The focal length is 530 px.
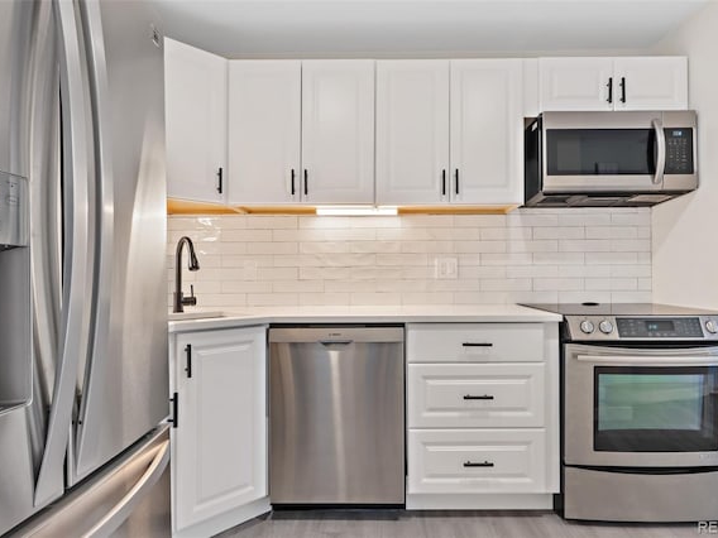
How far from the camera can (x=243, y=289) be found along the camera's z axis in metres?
2.99

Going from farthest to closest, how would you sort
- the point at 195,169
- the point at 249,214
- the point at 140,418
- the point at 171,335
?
the point at 249,214
the point at 195,169
the point at 171,335
the point at 140,418

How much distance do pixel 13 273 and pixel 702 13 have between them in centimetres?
300

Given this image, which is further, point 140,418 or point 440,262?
point 440,262

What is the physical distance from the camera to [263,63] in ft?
8.72

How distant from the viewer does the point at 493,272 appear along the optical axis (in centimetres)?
299

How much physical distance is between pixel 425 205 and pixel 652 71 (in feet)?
4.35

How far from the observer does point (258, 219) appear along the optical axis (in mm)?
2996

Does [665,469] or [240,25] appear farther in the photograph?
[240,25]

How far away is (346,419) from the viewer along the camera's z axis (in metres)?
2.37

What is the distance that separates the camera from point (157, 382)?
44.3 inches

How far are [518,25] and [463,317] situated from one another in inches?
59.3

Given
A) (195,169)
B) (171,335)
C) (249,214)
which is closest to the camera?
(171,335)

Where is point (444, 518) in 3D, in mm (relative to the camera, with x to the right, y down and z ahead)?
(389, 1134, 2397)

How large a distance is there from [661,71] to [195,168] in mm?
2357

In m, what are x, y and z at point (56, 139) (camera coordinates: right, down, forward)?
(-0.41, -0.18, 0.73)

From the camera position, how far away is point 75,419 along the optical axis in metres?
0.78

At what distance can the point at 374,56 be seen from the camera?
297 cm

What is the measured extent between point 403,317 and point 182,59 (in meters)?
1.57

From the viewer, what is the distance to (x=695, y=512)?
2233 millimetres

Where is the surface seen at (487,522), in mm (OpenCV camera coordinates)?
(575, 1135, 2356)

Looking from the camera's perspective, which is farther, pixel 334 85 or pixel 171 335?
pixel 334 85

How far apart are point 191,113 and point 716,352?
2575 mm
